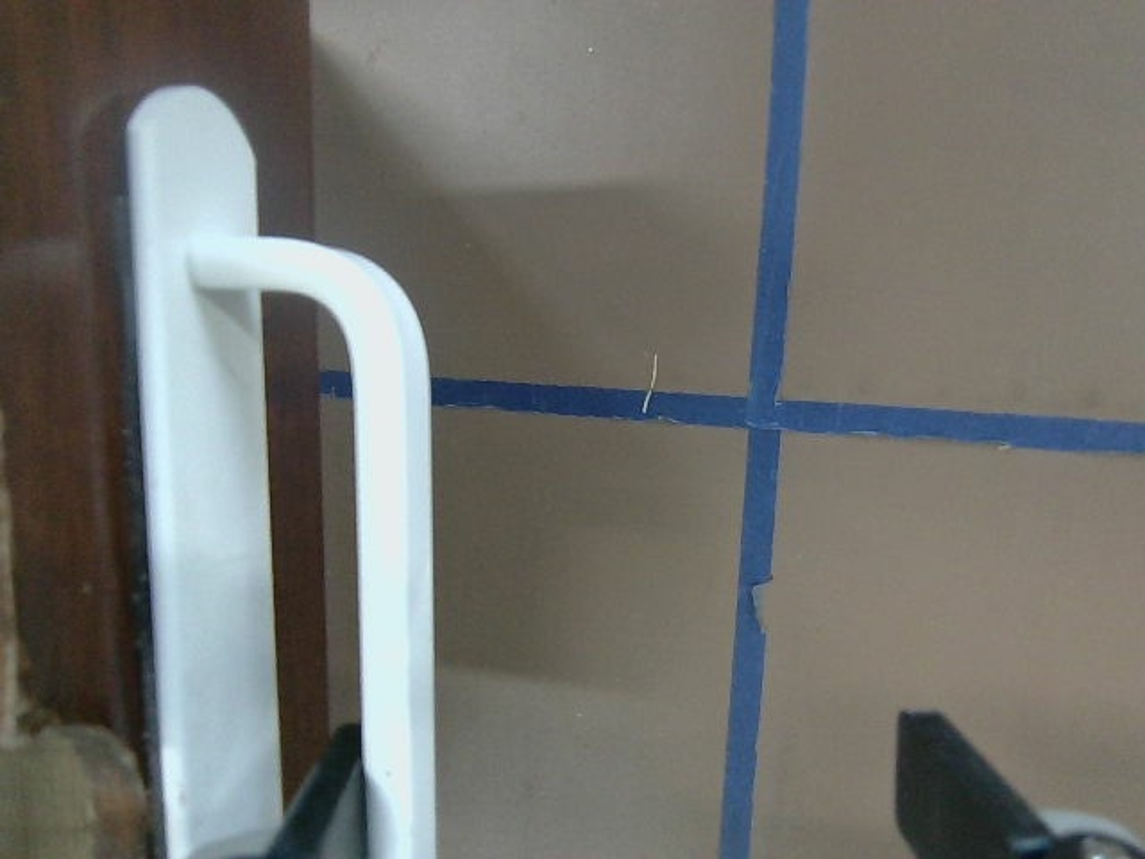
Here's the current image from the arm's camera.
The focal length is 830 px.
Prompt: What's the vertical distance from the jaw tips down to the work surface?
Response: 4.5 in.

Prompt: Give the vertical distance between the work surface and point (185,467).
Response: 6.0 in.

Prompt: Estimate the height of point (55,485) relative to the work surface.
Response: 6.4 in.

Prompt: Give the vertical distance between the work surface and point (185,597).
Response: 6.1 in.

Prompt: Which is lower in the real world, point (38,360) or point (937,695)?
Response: Point (937,695).

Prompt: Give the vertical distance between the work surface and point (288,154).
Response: 4.5 in.

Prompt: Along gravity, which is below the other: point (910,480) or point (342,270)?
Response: Point (910,480).

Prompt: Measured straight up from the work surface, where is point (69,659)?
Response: 6.4 in.

